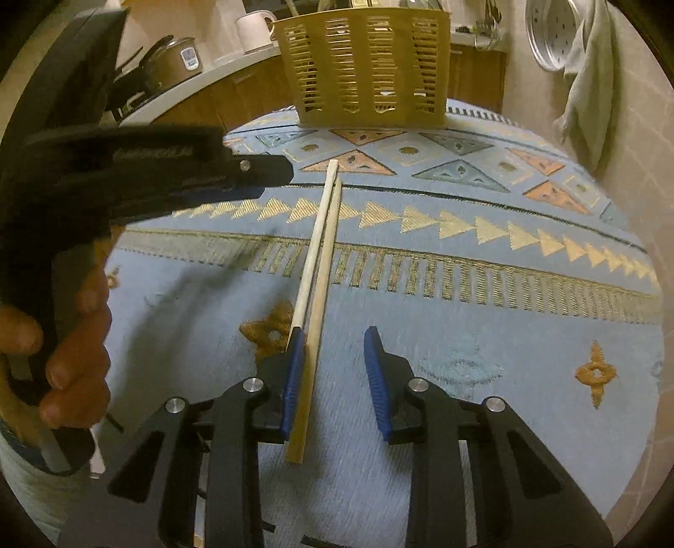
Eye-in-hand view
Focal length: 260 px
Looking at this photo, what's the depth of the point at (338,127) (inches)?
About 10.7 in from the camera.
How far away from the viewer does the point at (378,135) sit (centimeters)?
The depth is 24.8 cm.
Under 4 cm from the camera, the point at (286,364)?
No.
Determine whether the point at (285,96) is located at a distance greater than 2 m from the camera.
No.
